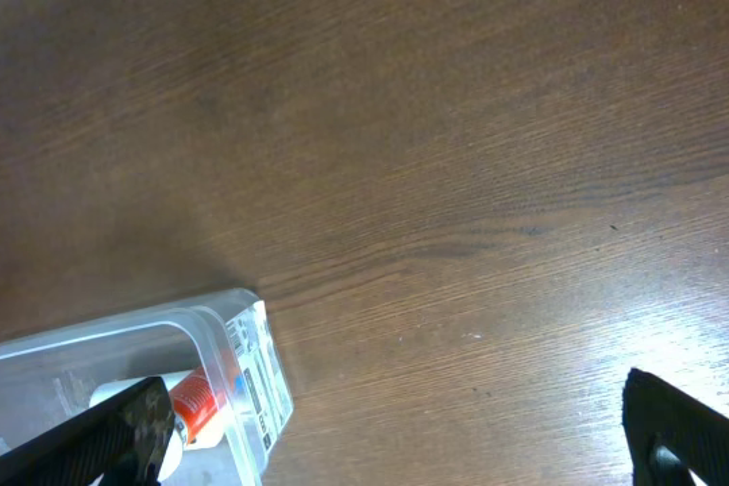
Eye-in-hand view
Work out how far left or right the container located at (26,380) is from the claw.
12.3 in to the left

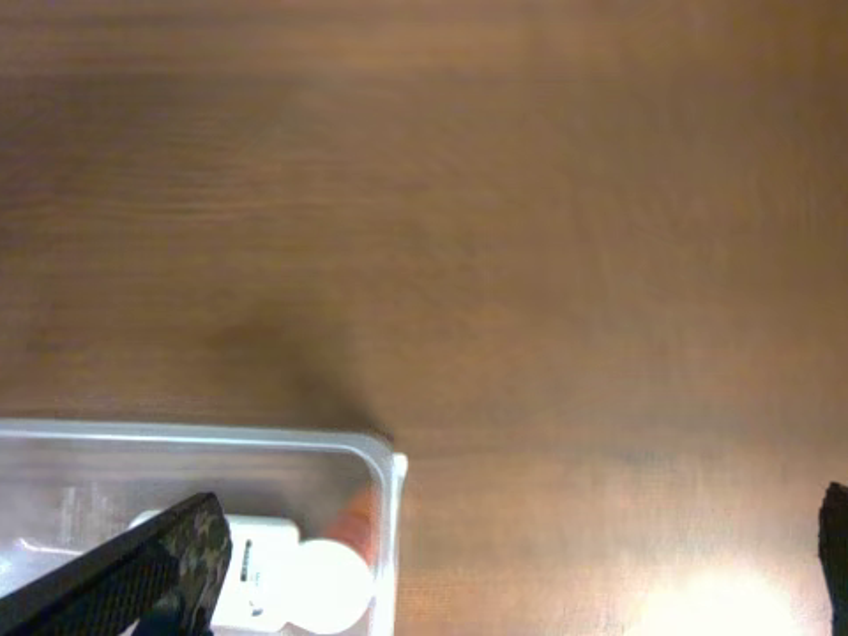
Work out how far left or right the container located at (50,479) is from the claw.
11.3 in to the left

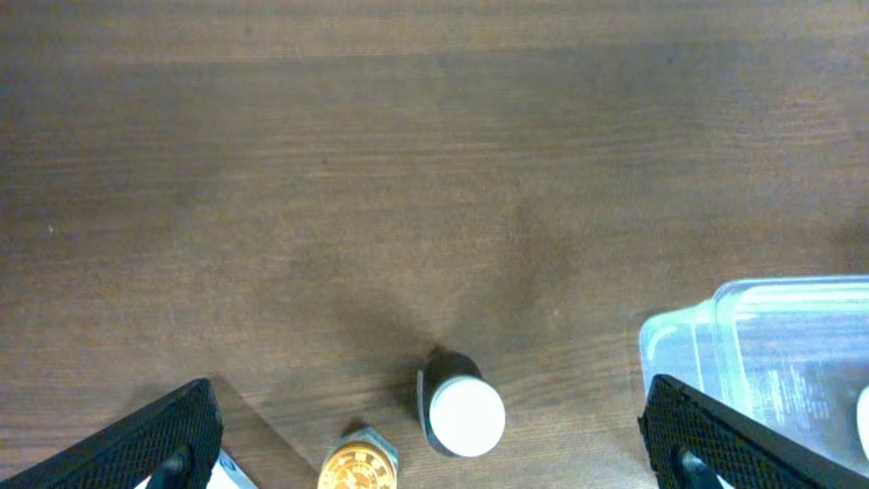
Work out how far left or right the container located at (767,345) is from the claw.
9.3 in to the right

